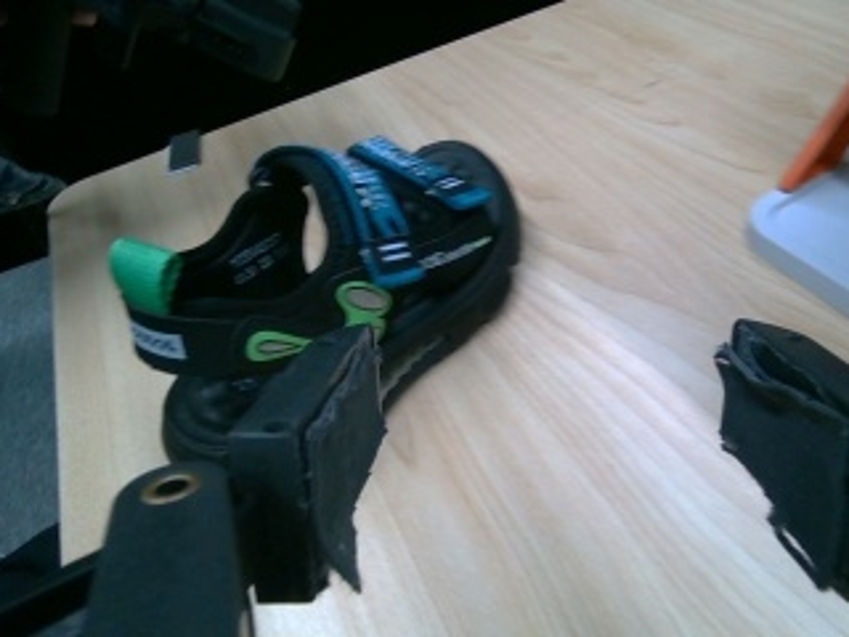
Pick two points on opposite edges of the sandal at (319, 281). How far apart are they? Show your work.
True size: about 15.7 cm
Endpoints: (135, 344), (517, 215)
Size in pixels = sqrt((517 - 135)^2 + (344 - 215)^2) = 403 px
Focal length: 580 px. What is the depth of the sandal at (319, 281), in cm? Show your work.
Distance = focal length * true size / size in pixels = 580 * 15.7 / 403 = 22.6 cm
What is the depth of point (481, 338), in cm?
25.3
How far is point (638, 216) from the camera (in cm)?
29.5
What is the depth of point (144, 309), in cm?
16.5
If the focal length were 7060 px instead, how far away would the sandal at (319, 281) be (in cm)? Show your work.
Distance = focal length * true size / size in pixels = 7060 * 15.7 / 403 = 275.0 cm
